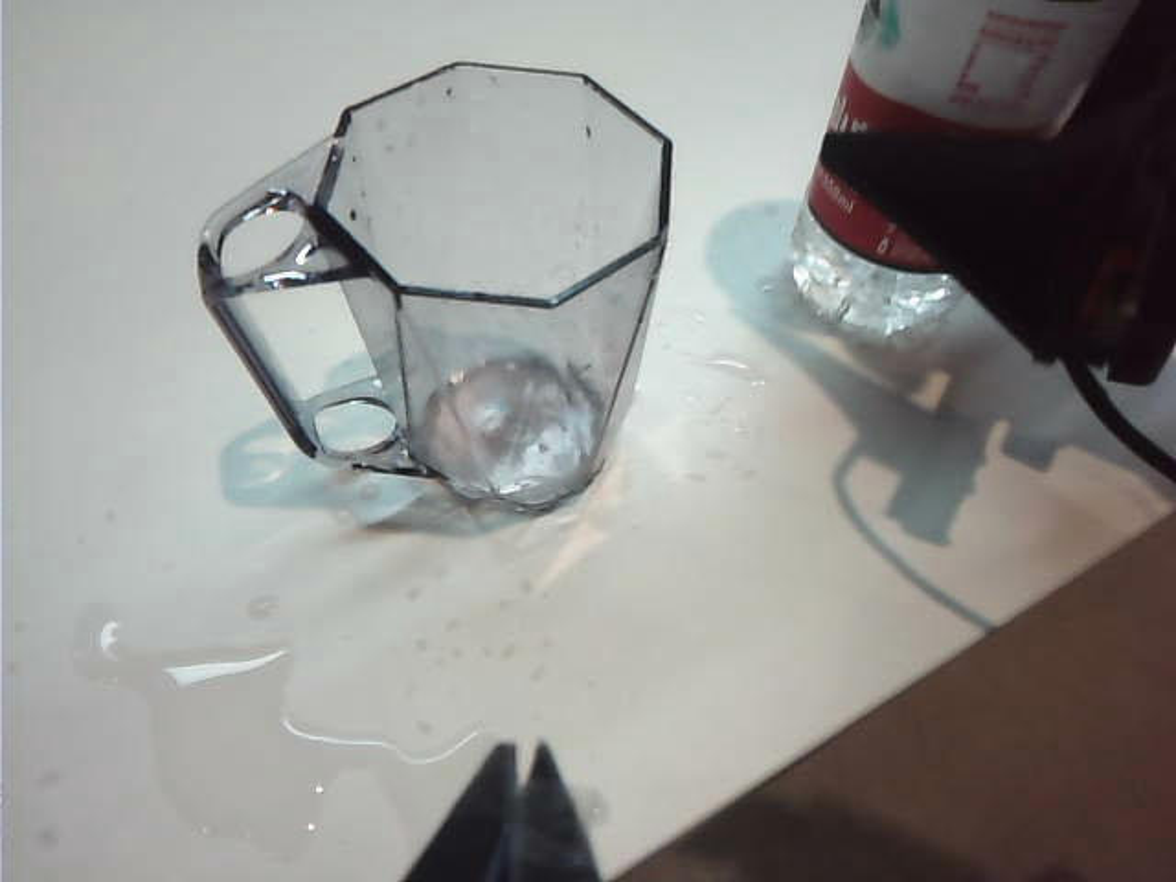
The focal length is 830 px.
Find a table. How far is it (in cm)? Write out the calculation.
Pixel: (772, 552)
Opposite edges: (13, 440), (1112, 440)
Apparent span = 1112 - 13 = 1099 px
Actual span ~ 35.4 cm
Depth = focal length * actual span / apparent span = 830 * 35.4 / 1099 = 26.7 cm
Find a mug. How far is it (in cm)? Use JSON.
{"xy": [482, 296], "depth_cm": 16.7}
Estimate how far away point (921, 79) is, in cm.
21.1
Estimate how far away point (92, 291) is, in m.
0.292
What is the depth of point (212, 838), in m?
0.202
